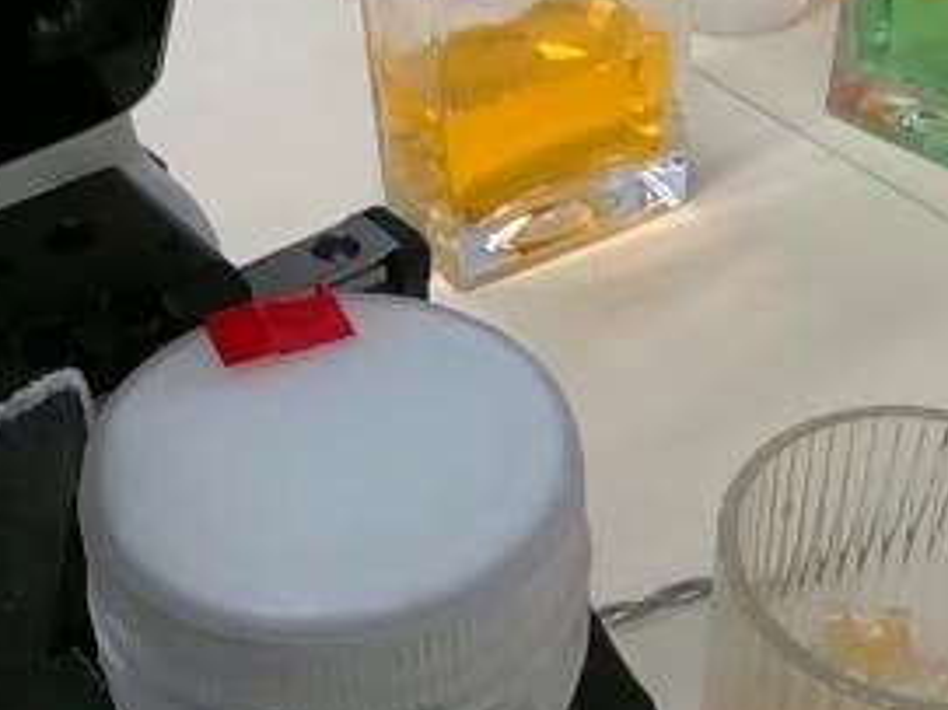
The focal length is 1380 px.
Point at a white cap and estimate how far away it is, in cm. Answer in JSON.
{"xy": [337, 536], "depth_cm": 10.3}
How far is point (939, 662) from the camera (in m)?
0.247
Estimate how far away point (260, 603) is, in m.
0.097
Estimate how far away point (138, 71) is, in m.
0.151
